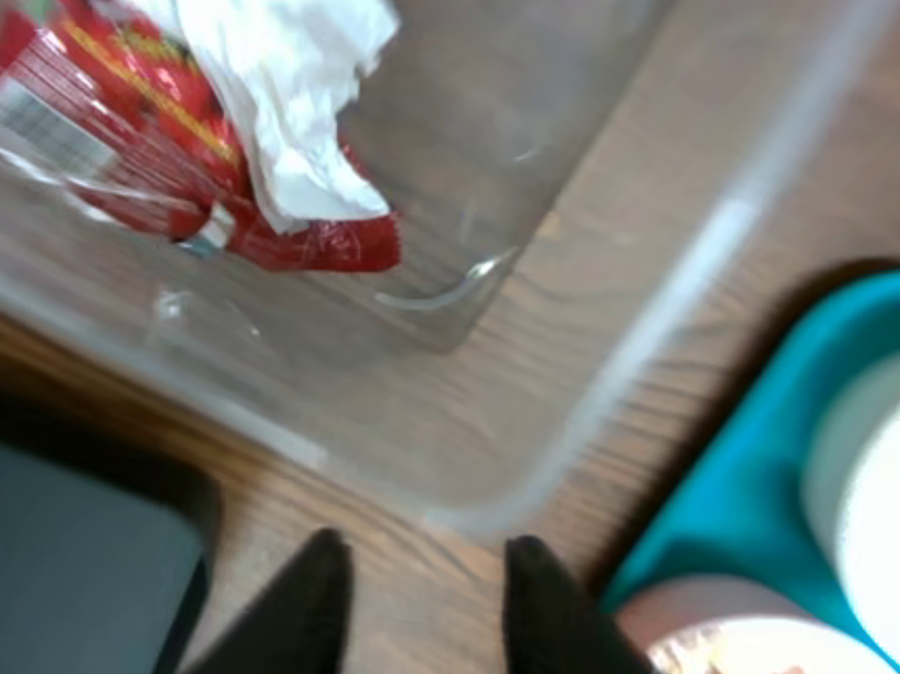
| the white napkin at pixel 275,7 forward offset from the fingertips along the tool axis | 133 millimetres |
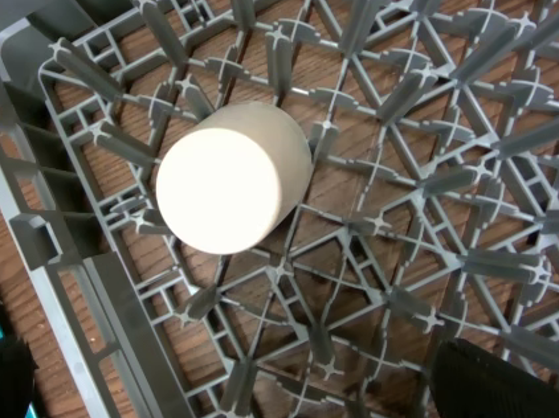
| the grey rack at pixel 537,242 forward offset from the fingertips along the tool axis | 163 millimetres |
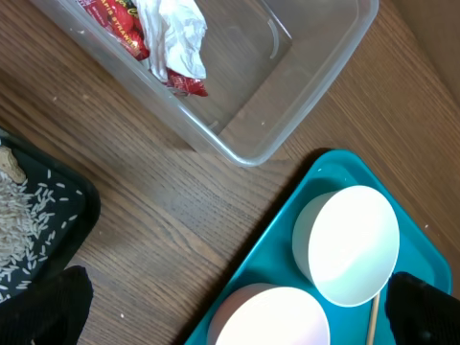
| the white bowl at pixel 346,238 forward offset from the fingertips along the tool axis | 206 millimetres |
